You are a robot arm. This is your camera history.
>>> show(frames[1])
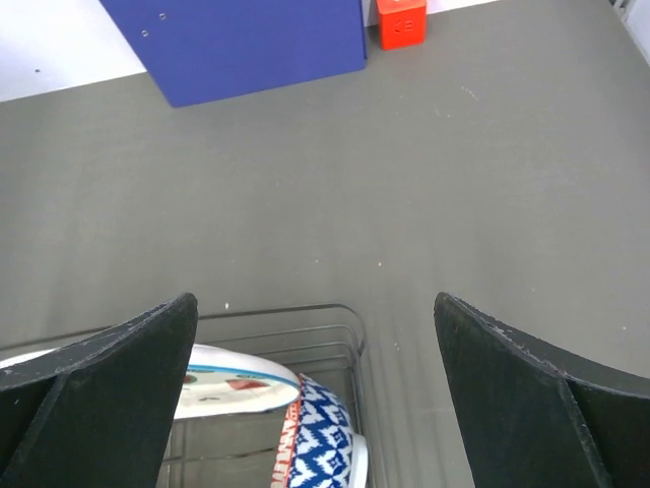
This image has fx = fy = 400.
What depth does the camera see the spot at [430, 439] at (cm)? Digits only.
34.1
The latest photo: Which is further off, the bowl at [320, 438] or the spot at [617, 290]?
spot at [617, 290]
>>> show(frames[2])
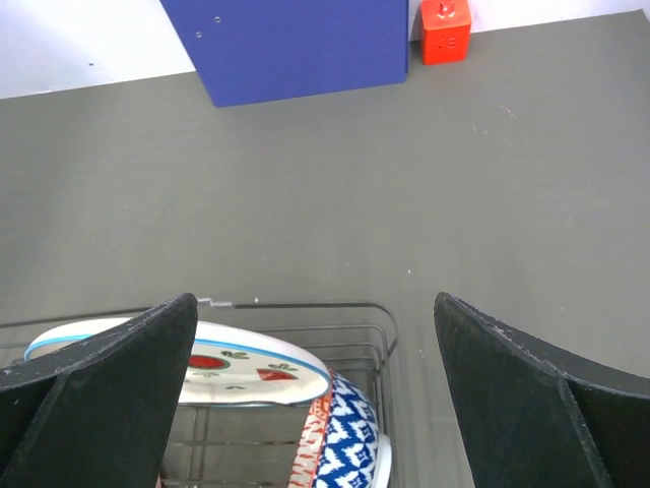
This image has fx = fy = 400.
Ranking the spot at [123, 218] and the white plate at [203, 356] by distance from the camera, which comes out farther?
spot at [123, 218]
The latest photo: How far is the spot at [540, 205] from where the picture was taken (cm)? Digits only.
43.5
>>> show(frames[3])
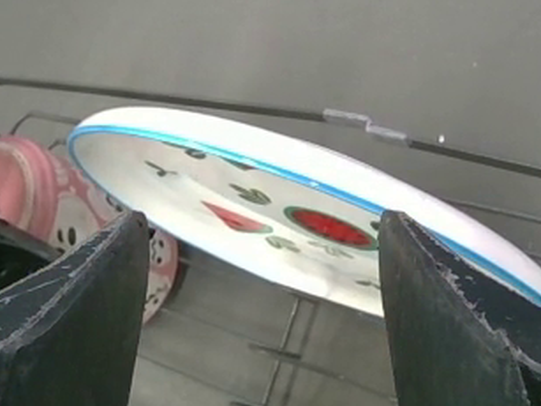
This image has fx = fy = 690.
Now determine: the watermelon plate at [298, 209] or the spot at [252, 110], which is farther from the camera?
spot at [252, 110]
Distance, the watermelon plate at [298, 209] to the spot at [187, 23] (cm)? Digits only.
28.8
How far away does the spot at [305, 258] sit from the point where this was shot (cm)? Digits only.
35.2
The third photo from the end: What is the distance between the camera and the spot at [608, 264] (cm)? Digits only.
37.7
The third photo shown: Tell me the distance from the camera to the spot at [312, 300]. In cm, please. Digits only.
39.9
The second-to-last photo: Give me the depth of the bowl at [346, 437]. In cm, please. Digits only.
24.3
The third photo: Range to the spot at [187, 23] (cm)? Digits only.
51.3
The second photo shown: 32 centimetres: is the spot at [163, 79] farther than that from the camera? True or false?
true
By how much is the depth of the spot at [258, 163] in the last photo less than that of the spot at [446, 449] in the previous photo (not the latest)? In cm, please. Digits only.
15.5
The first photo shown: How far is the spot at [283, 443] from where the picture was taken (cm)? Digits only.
33.2
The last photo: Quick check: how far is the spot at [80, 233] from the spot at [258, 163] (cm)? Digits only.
19.2
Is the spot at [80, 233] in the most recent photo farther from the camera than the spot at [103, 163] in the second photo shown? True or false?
false
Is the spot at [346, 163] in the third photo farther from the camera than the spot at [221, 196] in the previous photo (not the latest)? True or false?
false
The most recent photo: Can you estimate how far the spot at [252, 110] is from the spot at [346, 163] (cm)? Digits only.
27.9
